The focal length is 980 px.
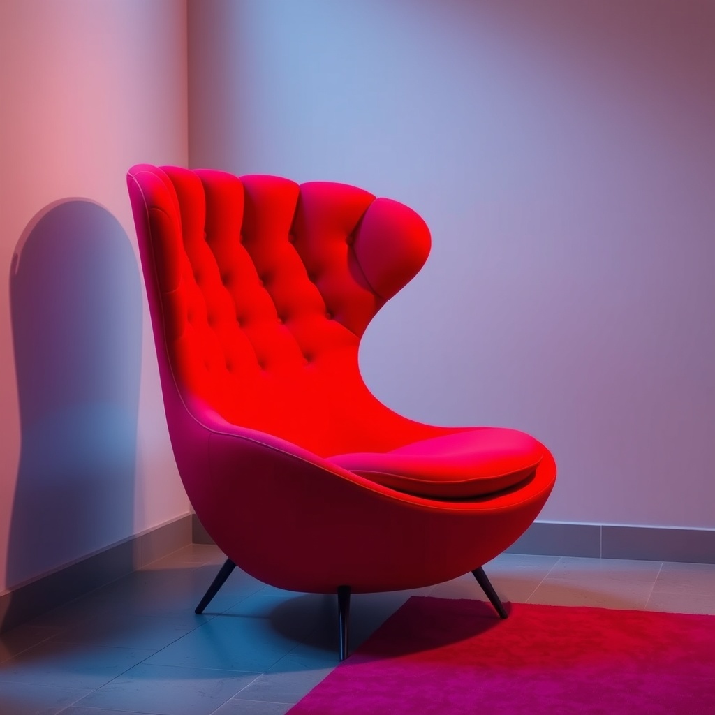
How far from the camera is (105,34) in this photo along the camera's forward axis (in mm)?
2977

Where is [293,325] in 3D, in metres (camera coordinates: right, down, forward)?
(-0.18, -0.09, 2.81)

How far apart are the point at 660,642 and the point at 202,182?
1.62 meters

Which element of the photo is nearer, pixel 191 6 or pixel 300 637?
pixel 300 637

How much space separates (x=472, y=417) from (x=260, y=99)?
1.37 metres

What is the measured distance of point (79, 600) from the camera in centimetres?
273

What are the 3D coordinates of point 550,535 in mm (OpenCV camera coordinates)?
(654, 602, 3303)

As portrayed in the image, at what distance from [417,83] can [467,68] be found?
18cm

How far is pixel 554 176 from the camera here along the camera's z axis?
3.27 metres

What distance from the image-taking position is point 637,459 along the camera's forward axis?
3236mm

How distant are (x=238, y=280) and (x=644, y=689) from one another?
1471 mm

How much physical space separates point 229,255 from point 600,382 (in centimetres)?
135

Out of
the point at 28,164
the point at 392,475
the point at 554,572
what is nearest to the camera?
the point at 392,475

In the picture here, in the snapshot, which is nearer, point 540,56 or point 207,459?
point 207,459

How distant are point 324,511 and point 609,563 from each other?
149 centimetres

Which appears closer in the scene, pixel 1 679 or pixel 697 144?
pixel 1 679

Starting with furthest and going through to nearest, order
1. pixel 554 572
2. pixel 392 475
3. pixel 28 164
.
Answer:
pixel 554 572
pixel 28 164
pixel 392 475

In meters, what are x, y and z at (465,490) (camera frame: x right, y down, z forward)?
(0.24, 0.29, 2.15)

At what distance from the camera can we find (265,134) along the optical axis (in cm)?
352

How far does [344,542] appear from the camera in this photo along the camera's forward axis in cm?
208

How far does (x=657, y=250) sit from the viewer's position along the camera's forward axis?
3.20 m

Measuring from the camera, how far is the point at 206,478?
220 cm

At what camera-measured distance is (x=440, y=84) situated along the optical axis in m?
3.35
